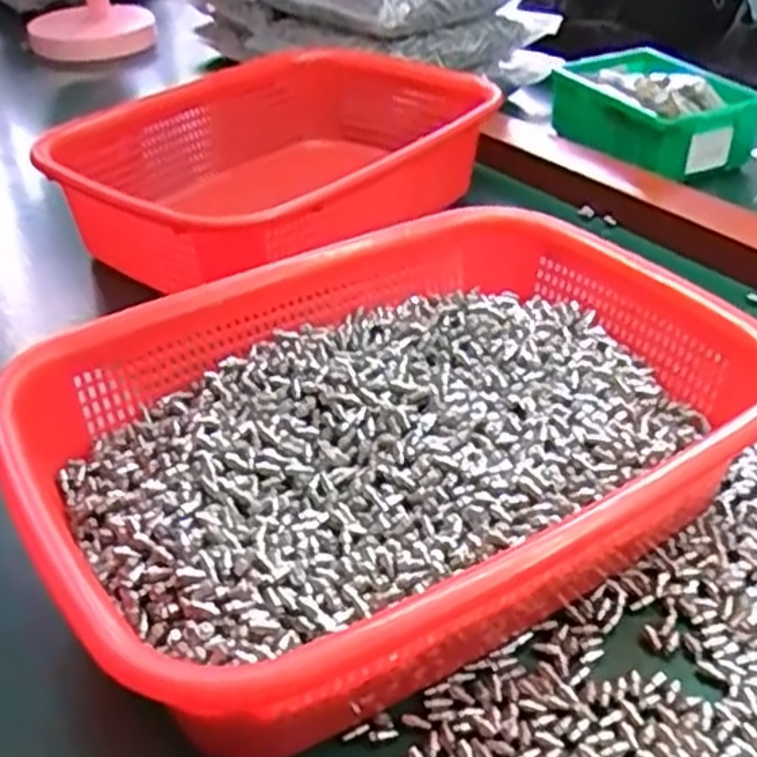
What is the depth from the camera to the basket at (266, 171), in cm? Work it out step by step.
Edges: (72, 220), (497, 88)
True size parallel to the image plane: about 31.1 cm
Size in pixels = sqrt((497 - 72)^2 + (220 - 88)^2) = 445 px
Focal length: about 870 px
Distance from the camera = focal length * true size / size in pixels = 870 * 31.1 / 445 = 60.8 cm
